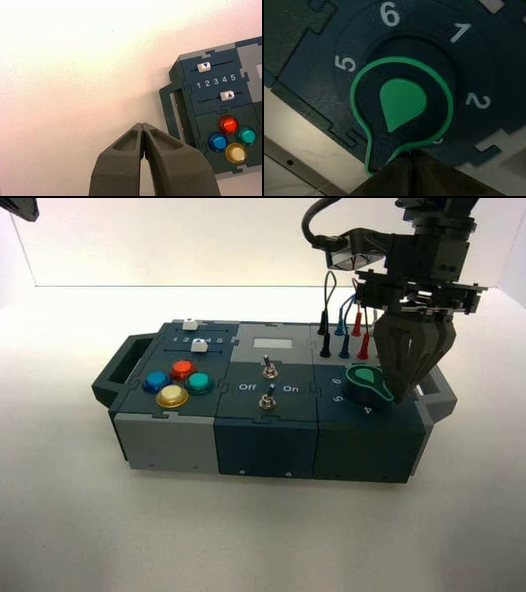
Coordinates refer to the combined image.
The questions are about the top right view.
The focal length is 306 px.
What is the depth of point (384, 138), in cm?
12.9
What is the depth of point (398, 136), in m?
0.126
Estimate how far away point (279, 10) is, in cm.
13.3
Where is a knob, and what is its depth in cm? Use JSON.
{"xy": [402, 107], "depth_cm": 11.7}
